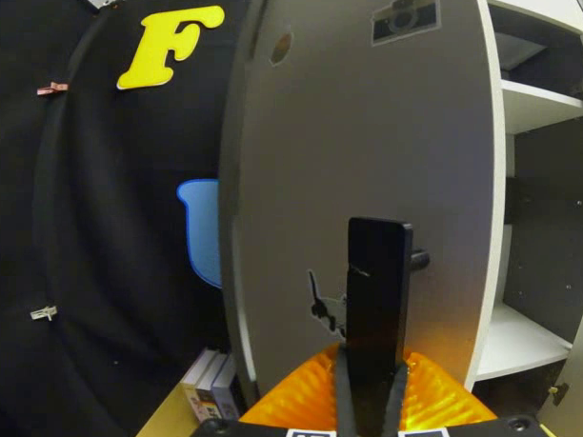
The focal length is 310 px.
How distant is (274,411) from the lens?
0.285ft

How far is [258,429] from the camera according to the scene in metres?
0.068

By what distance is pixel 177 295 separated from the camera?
561 mm

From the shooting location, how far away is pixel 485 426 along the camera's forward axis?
54 mm

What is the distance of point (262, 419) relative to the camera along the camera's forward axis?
82 mm

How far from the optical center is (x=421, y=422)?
7.0 cm

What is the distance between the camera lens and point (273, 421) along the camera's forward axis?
3.17 inches

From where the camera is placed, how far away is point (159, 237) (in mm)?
571

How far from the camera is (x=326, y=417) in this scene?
8.2 cm
